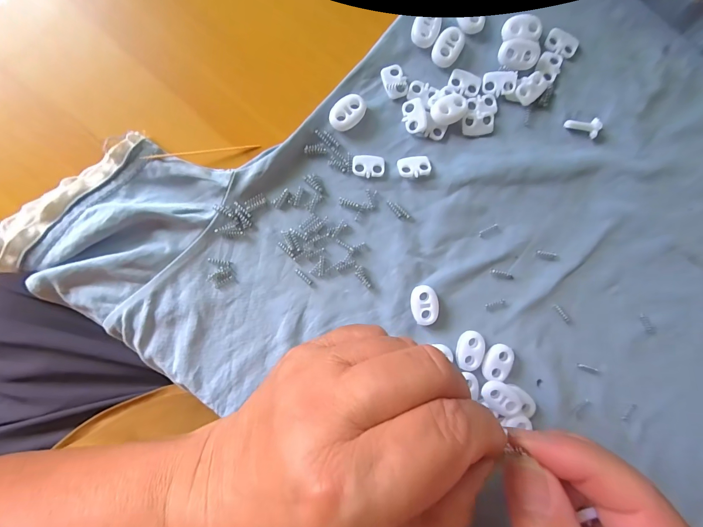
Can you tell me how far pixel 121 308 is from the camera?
0.185 meters

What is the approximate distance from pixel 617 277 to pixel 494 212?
85 mm

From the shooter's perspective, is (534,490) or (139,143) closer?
(534,490)

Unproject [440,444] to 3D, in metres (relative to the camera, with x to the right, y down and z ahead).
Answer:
(0.025, 0.052, 0.096)

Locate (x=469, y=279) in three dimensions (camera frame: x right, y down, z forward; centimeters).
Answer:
(6.9, 0.9, 19.6)

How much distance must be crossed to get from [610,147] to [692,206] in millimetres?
62

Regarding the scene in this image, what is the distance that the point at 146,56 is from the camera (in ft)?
1.754

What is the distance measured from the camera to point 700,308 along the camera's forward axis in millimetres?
205

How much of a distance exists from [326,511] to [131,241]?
17.5 centimetres

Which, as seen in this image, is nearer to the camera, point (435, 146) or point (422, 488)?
point (422, 488)

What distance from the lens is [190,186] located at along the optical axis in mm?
187

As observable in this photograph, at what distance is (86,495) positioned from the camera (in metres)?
0.129

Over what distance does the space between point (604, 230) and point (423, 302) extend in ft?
0.384

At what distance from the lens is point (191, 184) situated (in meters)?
0.187

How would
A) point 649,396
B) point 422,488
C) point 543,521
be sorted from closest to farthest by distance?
point 422,488 < point 543,521 < point 649,396

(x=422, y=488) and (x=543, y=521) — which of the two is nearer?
(x=422, y=488)

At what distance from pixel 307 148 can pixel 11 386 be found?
0.317m

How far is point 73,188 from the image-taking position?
0.603 ft

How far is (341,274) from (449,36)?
148 millimetres

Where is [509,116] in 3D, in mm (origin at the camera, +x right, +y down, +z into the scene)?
(92, -86, 197)

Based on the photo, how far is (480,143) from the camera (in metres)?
0.196

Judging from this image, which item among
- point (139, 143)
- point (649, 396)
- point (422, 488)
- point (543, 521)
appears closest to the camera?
point (422, 488)

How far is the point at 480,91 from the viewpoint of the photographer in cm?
19.6
